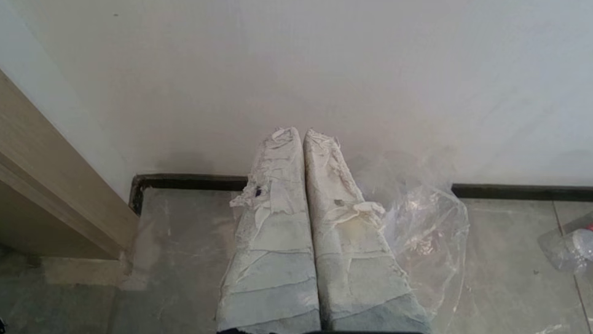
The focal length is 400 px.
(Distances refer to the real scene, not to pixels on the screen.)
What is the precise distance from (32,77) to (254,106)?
0.897 ft

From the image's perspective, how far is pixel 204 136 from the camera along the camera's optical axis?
639mm

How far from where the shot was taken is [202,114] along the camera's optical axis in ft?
1.905

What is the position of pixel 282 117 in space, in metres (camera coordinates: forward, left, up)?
(0.586, 0.021, 0.073)

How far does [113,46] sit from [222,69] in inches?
5.11

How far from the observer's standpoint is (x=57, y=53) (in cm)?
45.0

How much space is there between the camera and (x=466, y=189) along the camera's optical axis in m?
0.798

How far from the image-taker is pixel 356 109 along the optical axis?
563 mm

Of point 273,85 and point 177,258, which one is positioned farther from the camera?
point 177,258

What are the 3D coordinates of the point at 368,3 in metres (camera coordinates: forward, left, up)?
(0.400, -0.070, 0.162)

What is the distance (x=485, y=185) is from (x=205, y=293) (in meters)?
0.564

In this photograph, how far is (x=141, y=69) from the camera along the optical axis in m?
0.485

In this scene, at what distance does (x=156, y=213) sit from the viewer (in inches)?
30.16

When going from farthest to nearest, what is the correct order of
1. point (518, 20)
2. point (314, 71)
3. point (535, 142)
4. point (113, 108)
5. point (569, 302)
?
point (569, 302)
point (535, 142)
point (113, 108)
point (314, 71)
point (518, 20)

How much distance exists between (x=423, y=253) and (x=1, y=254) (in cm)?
74.1

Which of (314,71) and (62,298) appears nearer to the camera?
(314,71)

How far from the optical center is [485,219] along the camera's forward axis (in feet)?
2.625
